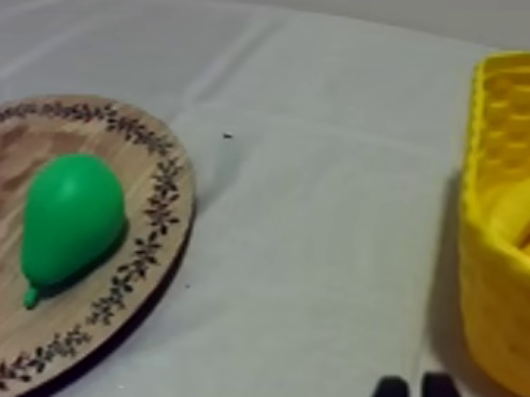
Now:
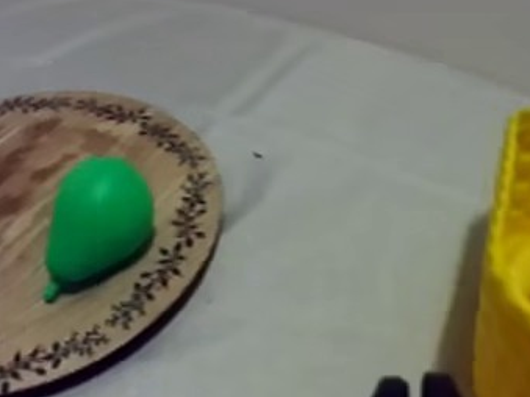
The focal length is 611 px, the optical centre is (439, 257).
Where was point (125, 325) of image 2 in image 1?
[106, 321]
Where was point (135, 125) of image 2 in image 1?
[102, 122]
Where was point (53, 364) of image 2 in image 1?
[38, 370]
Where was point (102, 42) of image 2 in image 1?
[62, 47]
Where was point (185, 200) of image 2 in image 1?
[157, 189]
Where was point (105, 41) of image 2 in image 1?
[65, 45]
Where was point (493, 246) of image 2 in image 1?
[467, 193]
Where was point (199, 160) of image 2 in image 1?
[168, 147]
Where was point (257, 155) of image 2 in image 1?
[226, 136]
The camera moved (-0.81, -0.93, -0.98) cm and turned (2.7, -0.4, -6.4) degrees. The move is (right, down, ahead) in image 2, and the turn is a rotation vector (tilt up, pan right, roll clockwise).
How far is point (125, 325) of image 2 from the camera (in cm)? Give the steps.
Same point in image 1: (106, 321)
Lens distortion: too large to triangulate
Depth: about 29.7 cm
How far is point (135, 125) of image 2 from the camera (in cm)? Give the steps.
Same point in image 1: (102, 122)
Lens distortion: too large to triangulate
Depth: about 42.7 cm
